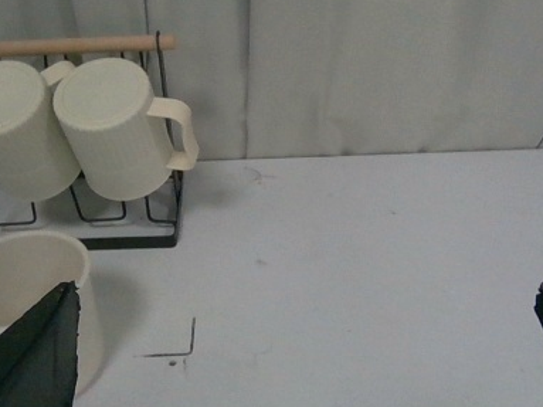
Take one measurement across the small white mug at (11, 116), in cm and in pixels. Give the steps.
True span ≈ 10.8 cm
Edge pixels: (8, 60), (16, 195)
Span in the image = √((16 - 8)² + (195 - 60)²) = 135 px
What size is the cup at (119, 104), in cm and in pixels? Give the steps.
True span ≈ 11.3 cm
Edge pixels: (98, 59), (158, 187)
Span in the image = √((158 - 98)² + (187 - 59)²) = 141 px
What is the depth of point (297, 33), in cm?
52.5
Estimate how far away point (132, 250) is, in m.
0.502
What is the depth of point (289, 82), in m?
0.559
